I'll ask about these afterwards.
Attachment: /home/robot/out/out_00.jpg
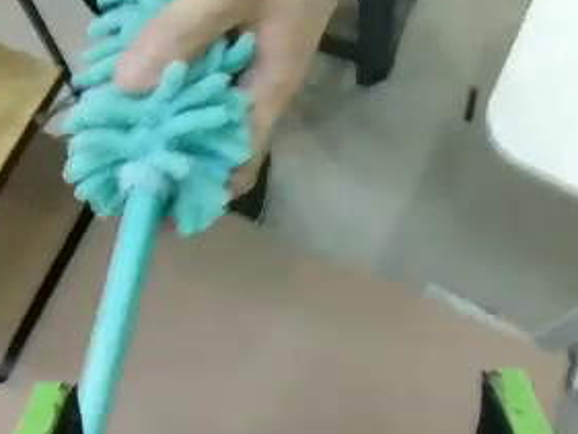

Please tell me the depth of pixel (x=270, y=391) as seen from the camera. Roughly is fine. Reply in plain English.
As far as I can tell, pixel (x=270, y=391) is 543 millimeters from the camera.
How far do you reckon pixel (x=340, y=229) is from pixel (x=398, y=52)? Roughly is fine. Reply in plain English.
Measured in 3D, the distance from pixel (x=340, y=229) to pixel (x=398, y=52) is 420 millimeters.
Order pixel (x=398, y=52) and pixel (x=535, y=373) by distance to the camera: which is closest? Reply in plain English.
Measured from the camera, the closer of pixel (x=398, y=52) and pixel (x=535, y=373) is pixel (x=535, y=373).
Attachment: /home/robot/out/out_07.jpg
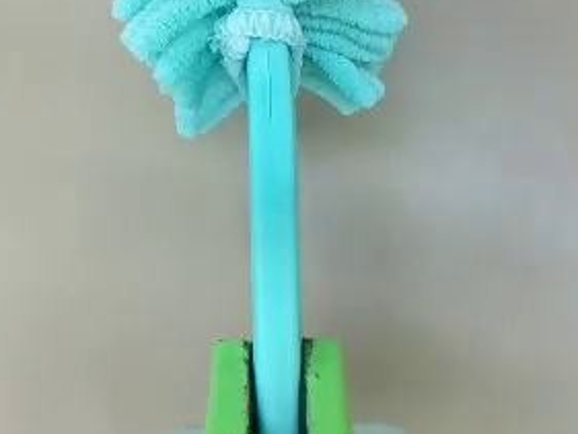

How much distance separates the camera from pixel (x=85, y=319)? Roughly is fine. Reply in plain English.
Pixel (x=85, y=319) is at a depth of 338 millimeters.
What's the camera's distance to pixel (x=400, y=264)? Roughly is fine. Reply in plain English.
The estimated depth of pixel (x=400, y=264) from the camera is 305 millimeters.
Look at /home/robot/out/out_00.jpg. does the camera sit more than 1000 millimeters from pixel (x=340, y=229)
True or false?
true
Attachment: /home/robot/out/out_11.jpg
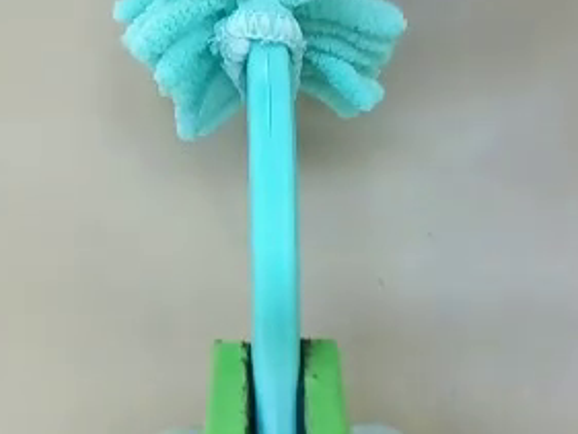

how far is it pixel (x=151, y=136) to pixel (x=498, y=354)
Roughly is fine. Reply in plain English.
Going straight from pixel (x=151, y=136) to pixel (x=498, y=354) covers 162 millimeters.
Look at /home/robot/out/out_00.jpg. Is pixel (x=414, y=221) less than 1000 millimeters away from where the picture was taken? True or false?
false
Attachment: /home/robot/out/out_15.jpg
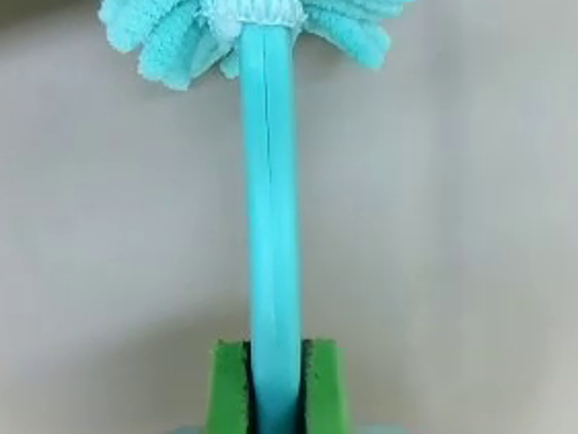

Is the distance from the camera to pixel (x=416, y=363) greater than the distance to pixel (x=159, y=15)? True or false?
true
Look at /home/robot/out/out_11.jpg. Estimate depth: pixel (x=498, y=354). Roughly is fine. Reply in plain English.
Along the camera's viewing axis, pixel (x=498, y=354) is 259 millimeters out.
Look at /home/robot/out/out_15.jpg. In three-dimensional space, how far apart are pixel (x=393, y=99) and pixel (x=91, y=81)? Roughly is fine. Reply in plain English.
The direct distance between pixel (x=393, y=99) and pixel (x=91, y=81) works out to 86 millimeters.
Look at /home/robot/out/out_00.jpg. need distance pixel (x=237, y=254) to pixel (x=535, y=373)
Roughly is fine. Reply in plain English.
The direct distance between pixel (x=237, y=254) and pixel (x=535, y=373) works out to 246 millimeters.
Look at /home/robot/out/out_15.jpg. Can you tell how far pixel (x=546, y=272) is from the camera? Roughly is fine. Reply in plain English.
The range from the camera to pixel (x=546, y=272) is 206 millimeters.
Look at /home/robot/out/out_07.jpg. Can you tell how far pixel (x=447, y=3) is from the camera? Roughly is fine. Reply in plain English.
Looking through the camera, pixel (x=447, y=3) is about 298 millimeters away.
